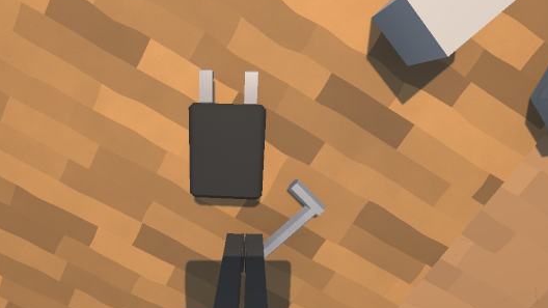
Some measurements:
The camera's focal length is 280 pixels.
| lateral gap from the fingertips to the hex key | 29 millimeters to the right |
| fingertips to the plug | 60 millimeters |
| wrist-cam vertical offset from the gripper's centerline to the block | 116 millimeters up |
